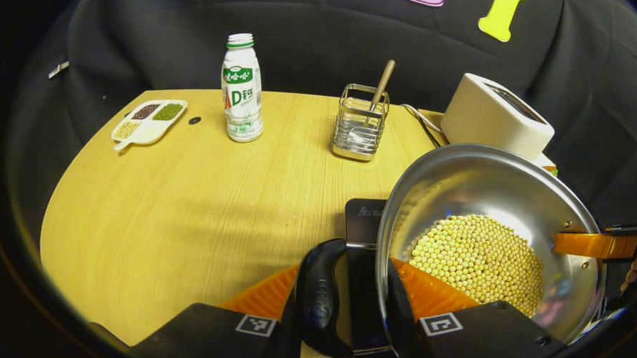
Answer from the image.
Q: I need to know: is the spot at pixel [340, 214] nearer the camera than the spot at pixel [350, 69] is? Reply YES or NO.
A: YES
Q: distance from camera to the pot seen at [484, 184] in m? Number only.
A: 0.206
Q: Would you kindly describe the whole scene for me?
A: A light wooden table with a rounded edge stands in front of dark fabric, holding a bottle, a small divided dish, a wire basket and a white appliance. In the foreground, a black gripper with orange pads is next to a shiny metal vessel containing many round, pale yellow beans.
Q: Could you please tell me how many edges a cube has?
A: Twelve edges.
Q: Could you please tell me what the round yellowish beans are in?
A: The beans are in a shiny metal pot or bowl.
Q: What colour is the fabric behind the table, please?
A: Black or very dark grey.
